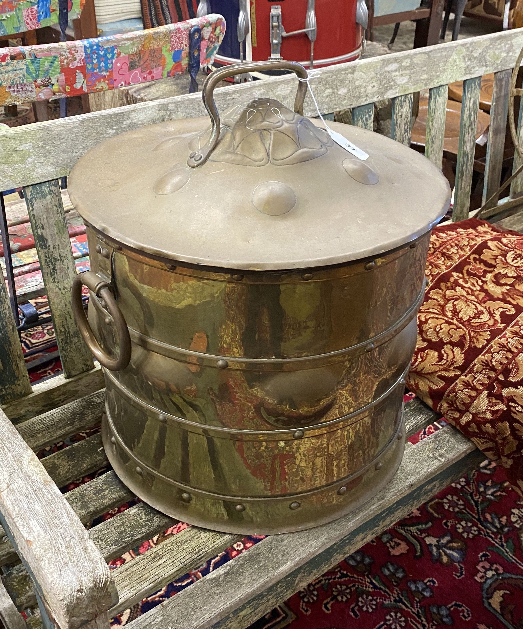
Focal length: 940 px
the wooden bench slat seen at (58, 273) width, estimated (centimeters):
4
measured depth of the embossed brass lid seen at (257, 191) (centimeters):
99
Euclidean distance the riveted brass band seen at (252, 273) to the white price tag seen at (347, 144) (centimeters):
23
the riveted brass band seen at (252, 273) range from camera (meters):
0.94
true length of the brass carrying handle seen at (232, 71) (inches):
6
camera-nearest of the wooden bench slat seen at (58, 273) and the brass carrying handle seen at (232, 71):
brass carrying handle
